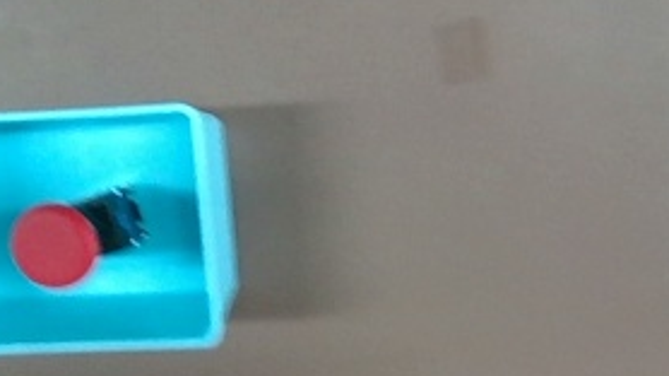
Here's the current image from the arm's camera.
With col = int(2 * x / width), which index would the red button at 58,251 get, column 0 or column 1?
column 0

To centre the red button at 58,251 in the photo, should the camera be panned left or right?
left

